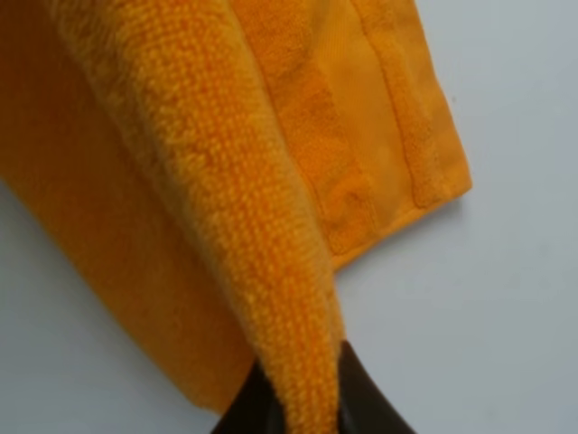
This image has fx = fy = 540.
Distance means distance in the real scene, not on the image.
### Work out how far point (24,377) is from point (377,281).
The direct distance between point (24,377) and point (377,281) works out to 16.2 centimeters.

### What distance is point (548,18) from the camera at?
The range from the camera to point (548,18) is 31.1 centimeters.

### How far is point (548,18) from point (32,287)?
The actual distance between point (548,18) and point (32,287) is close to 29.9 centimeters.

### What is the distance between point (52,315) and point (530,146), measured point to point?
The distance separating point (52,315) and point (530,146) is roughly 26.2 centimeters.

